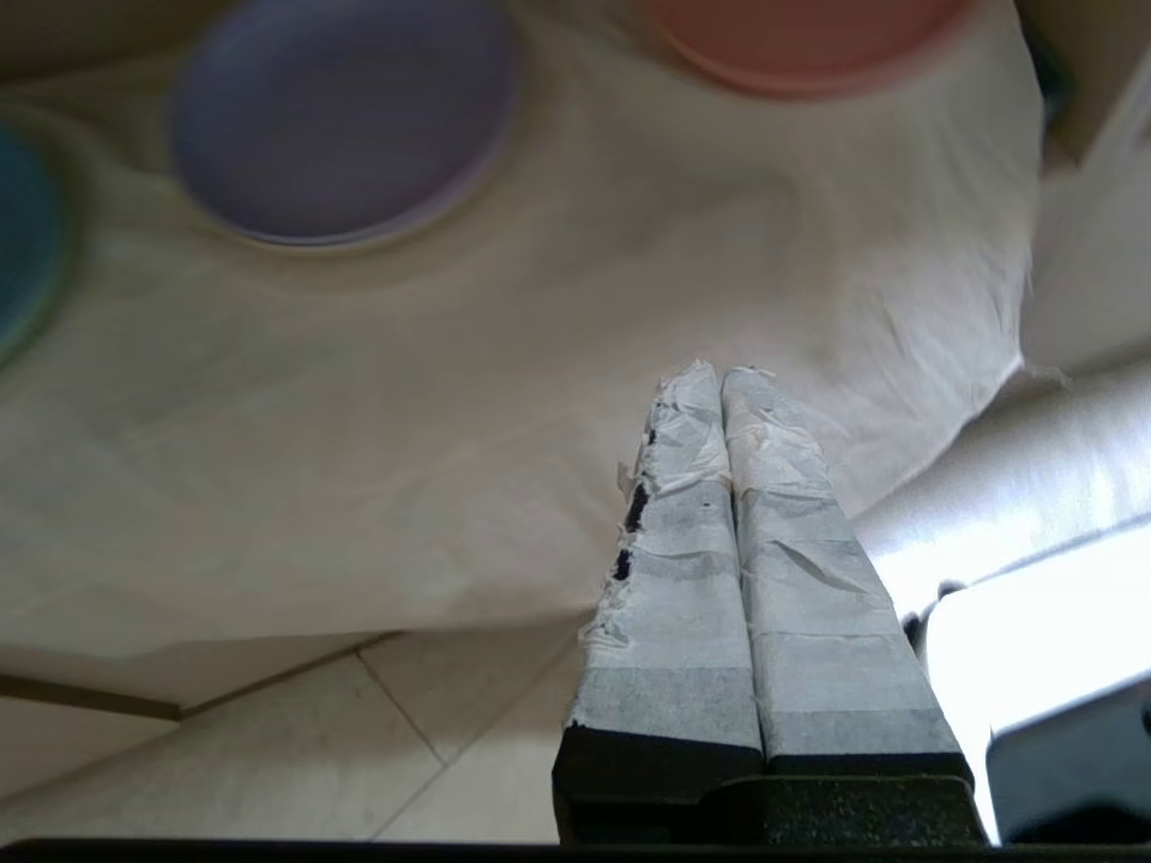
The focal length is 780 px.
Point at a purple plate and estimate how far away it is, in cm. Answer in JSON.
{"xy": [347, 97], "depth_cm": 45.7}
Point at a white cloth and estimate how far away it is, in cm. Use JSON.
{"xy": [294, 445], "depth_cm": 41.7}
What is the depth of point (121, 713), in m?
0.672
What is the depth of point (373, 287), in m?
0.414
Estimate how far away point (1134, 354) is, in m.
0.867
